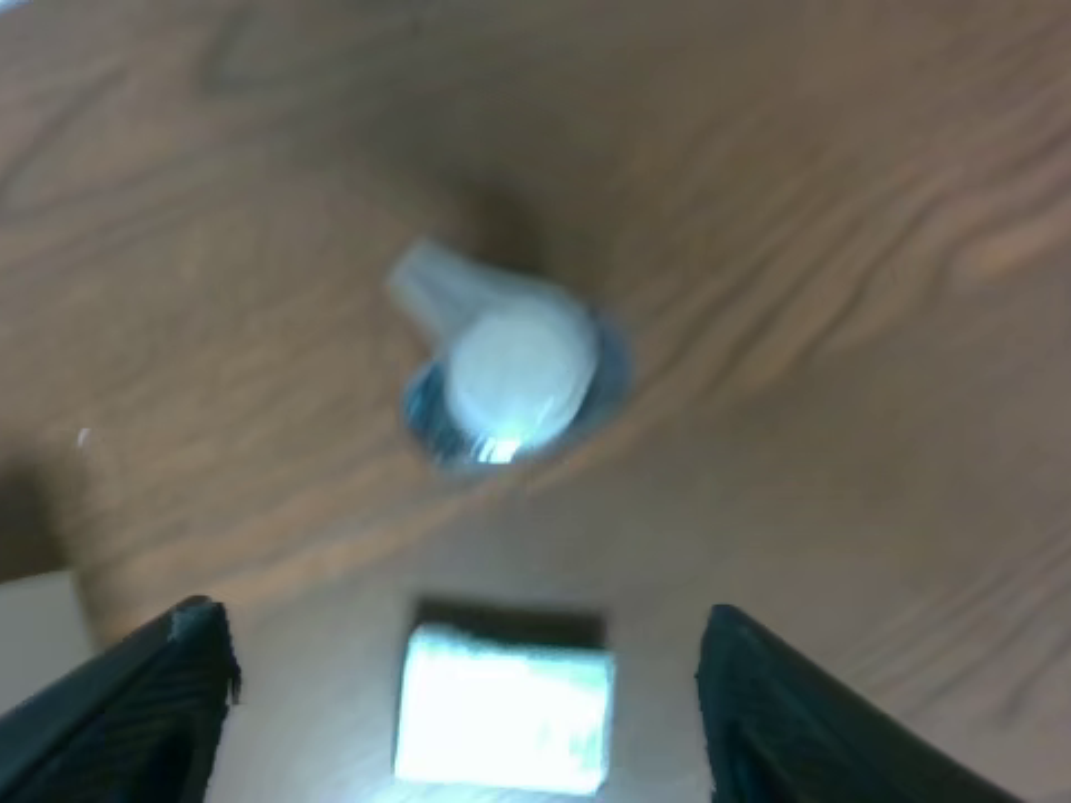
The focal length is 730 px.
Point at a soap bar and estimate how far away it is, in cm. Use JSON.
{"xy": [503, 712], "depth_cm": 30.0}
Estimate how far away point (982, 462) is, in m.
0.325
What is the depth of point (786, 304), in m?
0.338
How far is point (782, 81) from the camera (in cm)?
34.9
